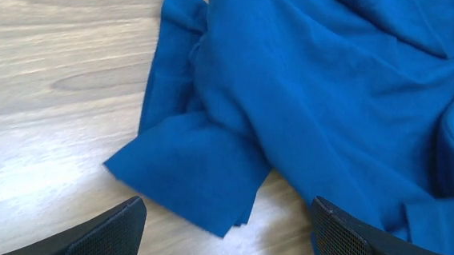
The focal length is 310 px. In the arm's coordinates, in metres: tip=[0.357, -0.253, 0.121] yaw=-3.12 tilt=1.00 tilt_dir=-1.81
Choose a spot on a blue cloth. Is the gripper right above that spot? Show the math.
Blue cloth: pixel (339, 78)
Spot straight below the gripper: (188, 199)
Error right in the image: about 0.143 m
Error up in the image: about 0.109 m
Image right, in the arm's axes = (cos(yaw), sin(yaw)) = (cos(-3.12), sin(-3.12)) = (-1.000, -0.022)
Image up, in the arm's axes = (-sin(yaw), cos(yaw)) = (0.022, -1.000)
Move = error right * image right + error up * image up = 0.143 * (-1.000, -0.022) + 0.109 * (0.022, -1.000) = (-0.141, -0.112) m
New position = tip + move = (0.357, -0.253) + (-0.141, -0.112) = (0.216, -0.365) m
Distance to move = sqrt((-0.141)^2 + (-0.112)^2) = 0.180 m
Lined up (within 0.02 m)? 0.180 >= 0.02, so no
